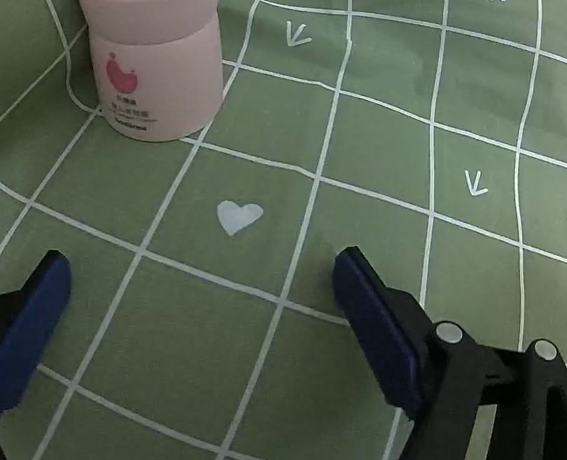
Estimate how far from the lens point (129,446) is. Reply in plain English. The camera sees point (129,446) at a depth of 9.8 cm.
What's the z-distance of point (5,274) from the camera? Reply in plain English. Seen from the camera, point (5,274) lies at a depth of 11.2 cm.
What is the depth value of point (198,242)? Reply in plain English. The range from the camera to point (198,242) is 13.2 cm.
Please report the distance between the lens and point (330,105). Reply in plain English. The range from the camera to point (330,105) is 17.0 cm.
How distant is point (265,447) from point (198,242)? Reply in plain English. Straight-line distance, point (198,242) to point (265,447): 7.4 cm.
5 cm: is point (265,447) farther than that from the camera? Yes.
